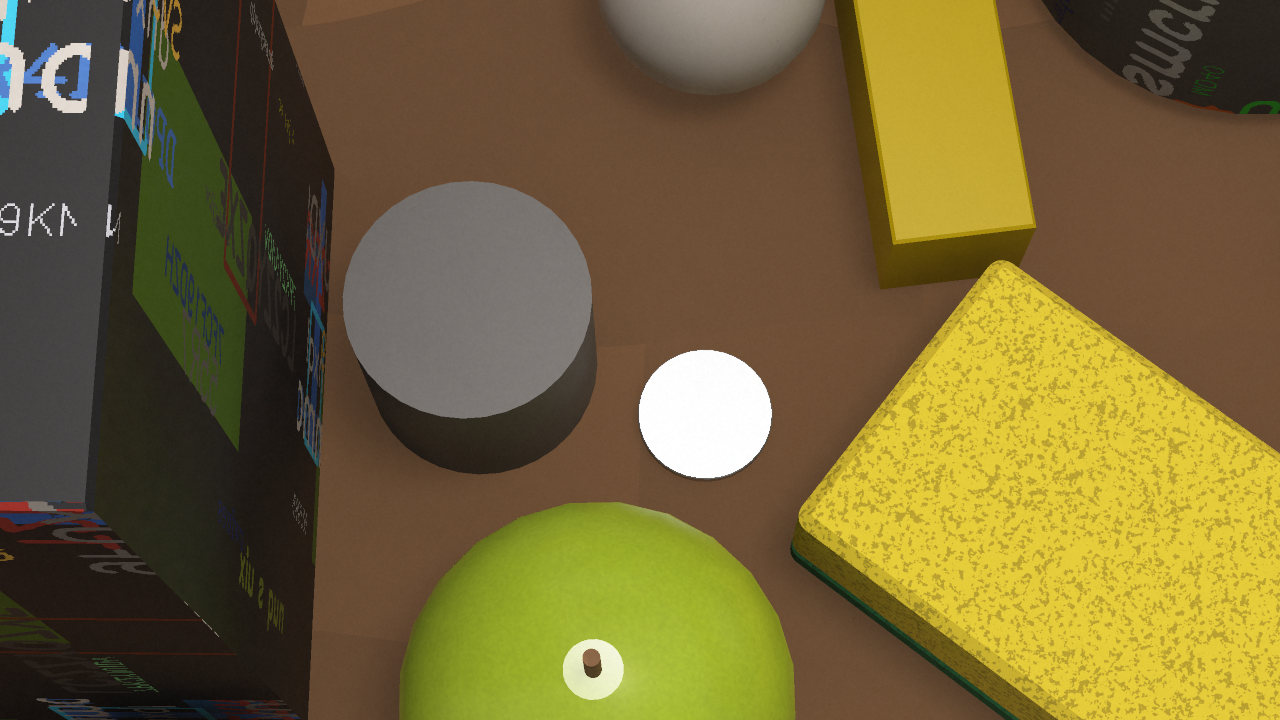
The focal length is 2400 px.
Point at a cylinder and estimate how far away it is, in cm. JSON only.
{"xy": [473, 326], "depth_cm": 37.6}
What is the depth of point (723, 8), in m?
0.393
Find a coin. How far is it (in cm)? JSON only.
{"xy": [705, 415], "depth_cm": 40.7}
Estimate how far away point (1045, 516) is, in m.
0.376
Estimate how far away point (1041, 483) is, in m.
0.377
